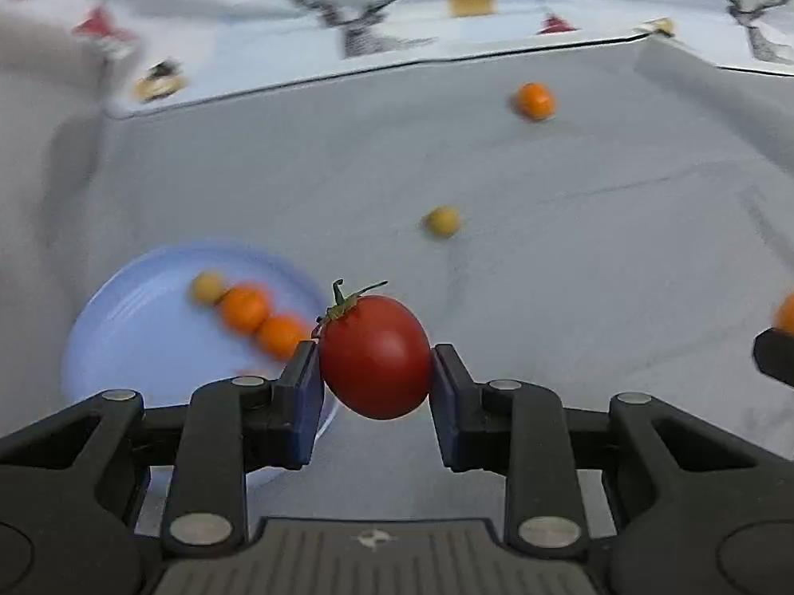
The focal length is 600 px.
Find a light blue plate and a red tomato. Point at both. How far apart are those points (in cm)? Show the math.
Light blue plate: at (140, 336), depth ~ 39.9 cm
Red tomato: at (376, 351), depth ~ 13.5 cm
Offset in the image plane ~ 18.2 cm
Depth offset = 39.9 - 13.5 = 26.4 cm
Total distance = sqrt(offset in the image plane**2 + depth offset**2) = sqrt(18.2**2 + 26.4**2) = 32.1 cm
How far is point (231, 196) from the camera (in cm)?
51.1
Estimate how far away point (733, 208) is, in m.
0.536
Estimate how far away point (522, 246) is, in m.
0.495
